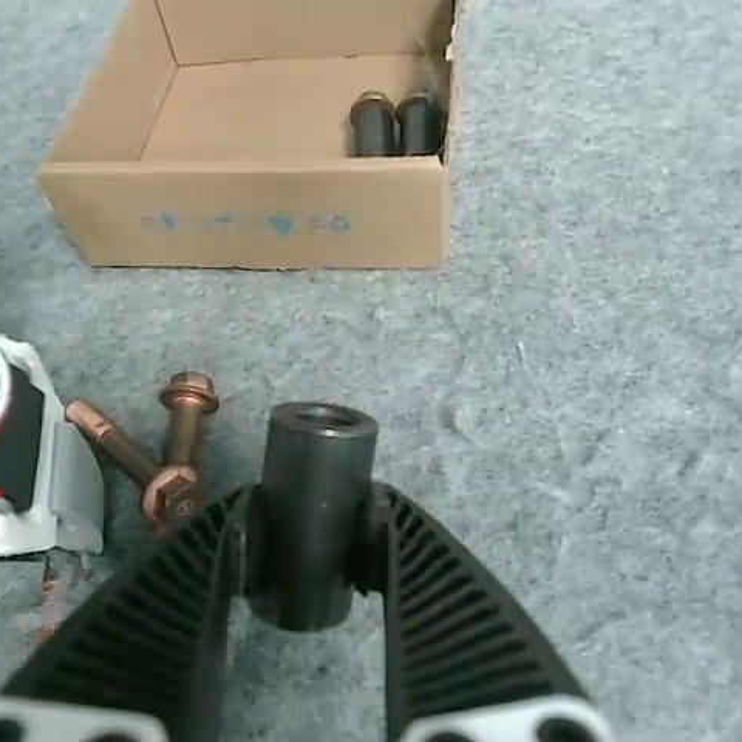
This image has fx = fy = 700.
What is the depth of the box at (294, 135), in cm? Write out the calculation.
Physical size ≈ 15.4 cm
Edge pixels: (59, 135), (447, 135)
Apparent size = 447 - 59 = 388 px
Distance from the camera = focal length × physical size / apparent size = 700 × 15.4 / 388 = 27.8 cm
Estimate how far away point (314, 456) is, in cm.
10.6
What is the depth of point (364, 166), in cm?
23.4
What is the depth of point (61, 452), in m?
0.18
